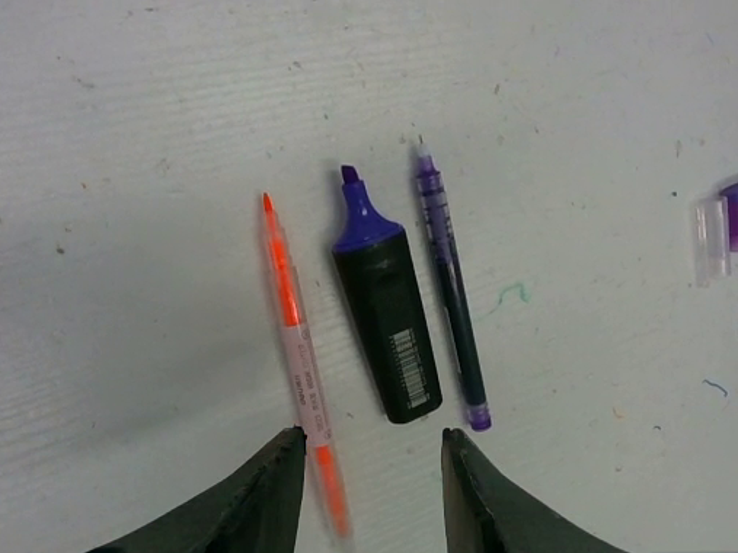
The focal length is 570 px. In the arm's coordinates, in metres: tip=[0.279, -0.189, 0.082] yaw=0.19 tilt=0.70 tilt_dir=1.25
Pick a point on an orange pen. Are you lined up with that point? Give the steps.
Orange pen: at (294, 329)
Going straight down, the gripper lands at: (317, 365)
Offset right in the picture ≈ -0.007 m
Offset up in the picture ≈ 0.015 m
Picture right, in the arm's axes = (cos(yaw), sin(yaw)) = (cos(0.19), sin(0.19)) = (0.982, 0.189)
Picture up, in the arm's axes = (-sin(yaw), cos(yaw)) = (-0.189, 0.982)
Move = offset right * picture right + offset up * picture up = -0.007 * (0.982, 0.189) + 0.015 * (-0.189, 0.982) = (-0.010, 0.013) m
New position = tip + move = (0.279, -0.189) + (-0.010, 0.013) = (0.269, -0.176) m
Distance to move = sqrt((-0.010)^2 + 0.013^2) = 0.016 m
Lined up (within 0.02 m)? 0.016 < 0.02, so yes
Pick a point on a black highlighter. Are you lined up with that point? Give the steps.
Black highlighter: at (371, 256)
Going straight down, the gripper lands at: (317, 365)
Offset right in the picture ≈ 0.018 m
Offset up in the picture ≈ 0.040 m
Picture right, in the arm's axes = (cos(yaw), sin(yaw)) = (cos(0.19), sin(0.19)) = (0.982, 0.189)
Picture up, in the arm's axes = (-sin(yaw), cos(yaw)) = (-0.189, 0.982)
Move = offset right * picture right + offset up * picture up = 0.018 * (0.982, 0.189) + 0.040 * (-0.189, 0.982) = (0.010, 0.043) m
New position = tip + move = (0.279, -0.189) + (0.010, 0.043) = (0.289, -0.146) m
Distance to move = sqrt(0.010^2 + 0.043^2) = 0.044 m
Lined up (within 0.02 m)? 0.044 >= 0.02, so no
